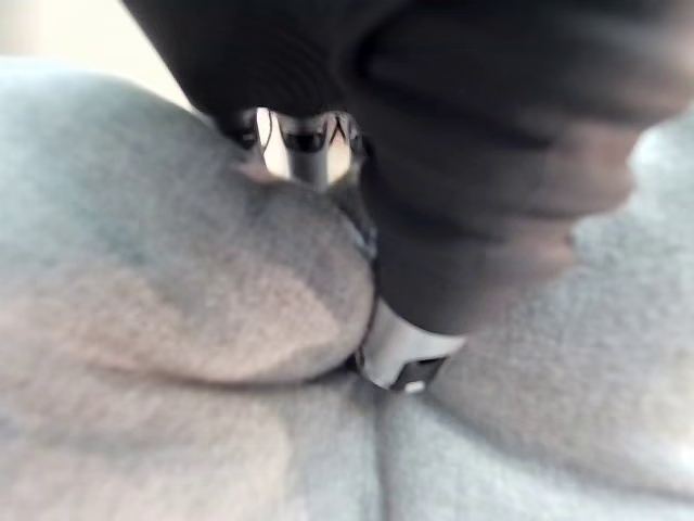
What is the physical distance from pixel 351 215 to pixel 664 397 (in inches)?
3.49

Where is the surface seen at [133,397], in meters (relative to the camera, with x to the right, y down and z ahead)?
(-0.046, 0.026, 0.068)

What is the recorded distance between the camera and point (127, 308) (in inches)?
2.73

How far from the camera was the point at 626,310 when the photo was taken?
0.266 ft

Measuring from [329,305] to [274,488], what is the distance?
1.73 inches

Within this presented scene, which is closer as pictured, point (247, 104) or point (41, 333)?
point (41, 333)

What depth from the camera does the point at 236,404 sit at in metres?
0.08

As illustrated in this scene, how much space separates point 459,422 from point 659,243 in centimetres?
7.0

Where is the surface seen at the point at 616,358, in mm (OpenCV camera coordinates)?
(65, 22, 81)

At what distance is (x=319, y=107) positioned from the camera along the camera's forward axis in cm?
8.1

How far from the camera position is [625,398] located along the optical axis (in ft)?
0.26

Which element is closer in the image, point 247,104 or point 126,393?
point 126,393

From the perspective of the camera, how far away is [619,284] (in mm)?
83

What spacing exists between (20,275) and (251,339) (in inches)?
1.81

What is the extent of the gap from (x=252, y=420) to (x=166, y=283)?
0.04m

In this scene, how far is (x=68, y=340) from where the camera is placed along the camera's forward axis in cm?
6.5

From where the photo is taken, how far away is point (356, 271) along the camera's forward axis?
3.36 inches

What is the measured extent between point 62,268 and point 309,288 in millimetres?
51

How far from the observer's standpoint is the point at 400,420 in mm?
96

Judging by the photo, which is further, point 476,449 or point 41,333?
point 476,449

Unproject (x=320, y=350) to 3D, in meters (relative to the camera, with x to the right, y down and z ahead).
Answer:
(-0.009, 0.021, 0.084)
